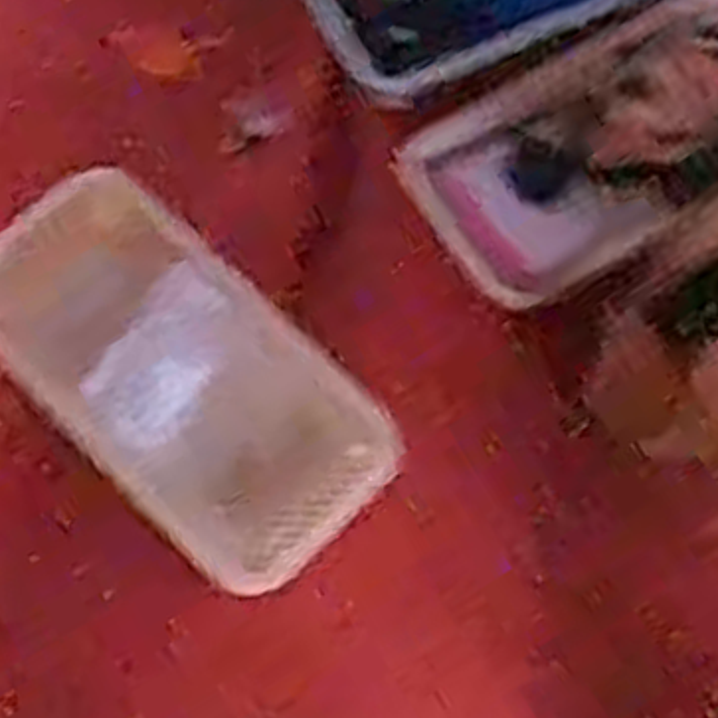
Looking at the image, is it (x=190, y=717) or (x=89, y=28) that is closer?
(x=190, y=717)

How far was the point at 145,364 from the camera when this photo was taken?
2.752 ft

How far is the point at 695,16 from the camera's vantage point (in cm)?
89.1

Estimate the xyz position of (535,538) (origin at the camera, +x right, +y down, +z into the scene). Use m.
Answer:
(0.093, 0.094, 0.778)

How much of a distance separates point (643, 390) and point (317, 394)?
0.188 m

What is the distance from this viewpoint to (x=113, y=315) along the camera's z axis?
84.7 cm

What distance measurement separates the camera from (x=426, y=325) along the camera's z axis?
2.740ft

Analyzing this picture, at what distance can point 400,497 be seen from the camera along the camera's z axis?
80.3 centimetres

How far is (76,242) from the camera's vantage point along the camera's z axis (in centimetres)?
85.1

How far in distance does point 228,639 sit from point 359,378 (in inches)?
6.39

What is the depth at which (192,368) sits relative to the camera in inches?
33.00

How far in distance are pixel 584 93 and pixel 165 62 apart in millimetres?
266

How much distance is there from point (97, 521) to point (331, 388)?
15.3 centimetres

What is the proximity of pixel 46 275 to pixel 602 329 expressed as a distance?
1.073ft

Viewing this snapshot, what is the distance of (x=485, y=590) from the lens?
783mm

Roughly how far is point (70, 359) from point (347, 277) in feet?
0.561

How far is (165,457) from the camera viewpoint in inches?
32.28

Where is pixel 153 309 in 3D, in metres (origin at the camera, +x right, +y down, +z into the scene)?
(-0.123, -0.030, 0.849)

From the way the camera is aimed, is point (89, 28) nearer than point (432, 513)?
No

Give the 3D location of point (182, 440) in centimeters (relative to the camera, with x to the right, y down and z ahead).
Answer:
(-10.2, 4.6, 82.5)
